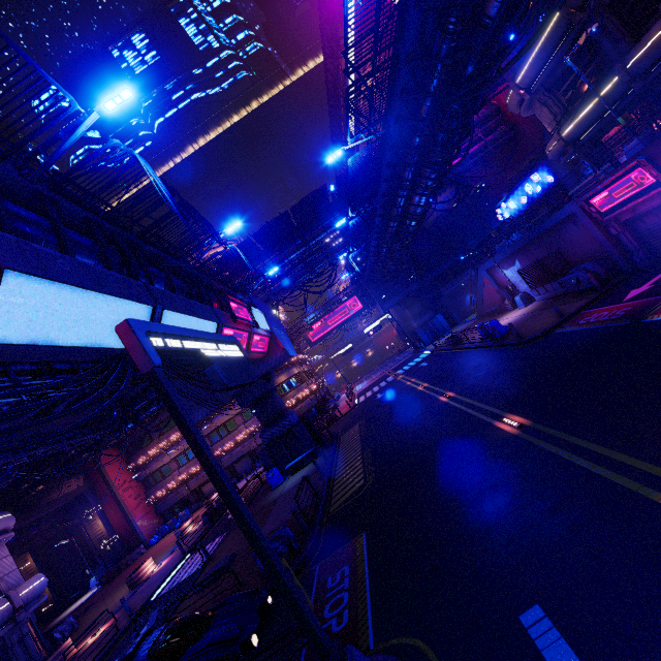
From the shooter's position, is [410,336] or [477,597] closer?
[477,597]

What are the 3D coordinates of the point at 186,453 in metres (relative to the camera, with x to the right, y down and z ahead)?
(-18.17, 15.57, 41.69)

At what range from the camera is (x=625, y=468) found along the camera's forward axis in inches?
250

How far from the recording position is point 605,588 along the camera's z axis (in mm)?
4684

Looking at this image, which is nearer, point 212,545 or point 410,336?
point 212,545

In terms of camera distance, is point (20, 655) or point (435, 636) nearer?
point (435, 636)

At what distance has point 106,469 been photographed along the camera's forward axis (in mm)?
38375

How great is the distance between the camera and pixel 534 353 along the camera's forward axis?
15.5 meters

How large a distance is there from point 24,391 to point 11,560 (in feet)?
82.7

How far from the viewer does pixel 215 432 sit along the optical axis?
137 feet

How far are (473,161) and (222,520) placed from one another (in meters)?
41.6

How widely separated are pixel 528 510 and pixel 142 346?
820cm

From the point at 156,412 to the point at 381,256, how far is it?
2640 centimetres

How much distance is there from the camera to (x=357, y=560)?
9.23 m

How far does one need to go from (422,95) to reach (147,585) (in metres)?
31.5

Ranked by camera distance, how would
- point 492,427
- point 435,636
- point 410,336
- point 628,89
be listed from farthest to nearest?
1. point 410,336
2. point 628,89
3. point 492,427
4. point 435,636

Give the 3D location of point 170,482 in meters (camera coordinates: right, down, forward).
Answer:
(-19.51, 18.62, 40.41)

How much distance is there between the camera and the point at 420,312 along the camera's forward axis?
45.8 metres

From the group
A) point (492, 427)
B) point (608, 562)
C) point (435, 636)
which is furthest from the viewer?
point (492, 427)

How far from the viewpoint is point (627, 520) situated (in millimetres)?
5387

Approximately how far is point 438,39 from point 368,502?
54.1ft

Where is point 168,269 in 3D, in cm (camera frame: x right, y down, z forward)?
(-720, -274, 1473)

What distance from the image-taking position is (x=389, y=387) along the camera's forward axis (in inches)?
1332
